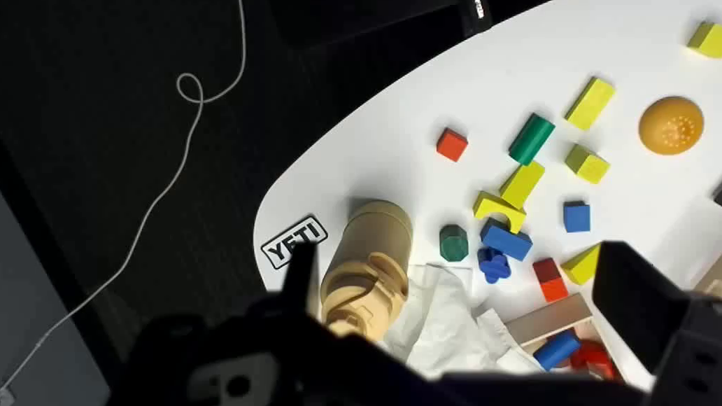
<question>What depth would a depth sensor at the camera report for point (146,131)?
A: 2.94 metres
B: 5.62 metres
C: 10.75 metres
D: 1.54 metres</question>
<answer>D</answer>
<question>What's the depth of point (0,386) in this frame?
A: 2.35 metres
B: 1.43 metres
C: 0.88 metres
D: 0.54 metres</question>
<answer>B</answer>
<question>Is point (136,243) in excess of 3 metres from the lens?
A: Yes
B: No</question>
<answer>B</answer>
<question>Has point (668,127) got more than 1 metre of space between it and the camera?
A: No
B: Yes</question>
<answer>A</answer>
